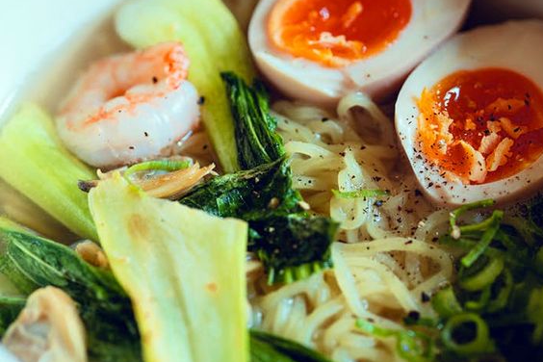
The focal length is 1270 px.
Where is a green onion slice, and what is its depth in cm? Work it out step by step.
Position in the image: (404, 342)
Endpoints: (356, 321), (433, 356)
Span in pixels = √((433 - 356)² + (356 - 321)²) = 85 px
Actual span ≈ 1.7 cm
Depth = focal length × actual span / span in pixels = 1270 × 1.7 / 85 = 25.4 cm
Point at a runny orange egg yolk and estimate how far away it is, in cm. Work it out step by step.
Position in the image: (339, 17)
Endpoints: (268, 31), (410, 3)
Span in pixels = √((410 - 268)² + (31 - 3)²) = 145 px
Actual span ≈ 3.6 cm
Depth = focal length × actual span / span in pixels = 1270 × 3.6 / 145 = 31.5 cm
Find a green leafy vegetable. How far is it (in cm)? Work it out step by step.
Position in the image: (266, 194)
Endpoints: (223, 73), (298, 279)
Span in pixels = √((298 - 223)² + (279 - 73)²) = 219 px
Actual span ≈ 4.8 cm
Depth = focal length × actual span / span in pixels = 1270 × 4.8 / 219 = 27.8 cm
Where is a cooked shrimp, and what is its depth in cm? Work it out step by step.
Position in the image: (129, 106)
Endpoints: (65, 142), (187, 73)
Span in pixels = √((187 - 65)² + (142 - 73)²) = 140 px
Actual span ≈ 3.3 cm
Depth = focal length × actual span / span in pixels = 1270 × 3.3 / 140 = 29.9 cm
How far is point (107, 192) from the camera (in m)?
0.268
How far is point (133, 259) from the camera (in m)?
0.257
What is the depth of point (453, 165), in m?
0.287
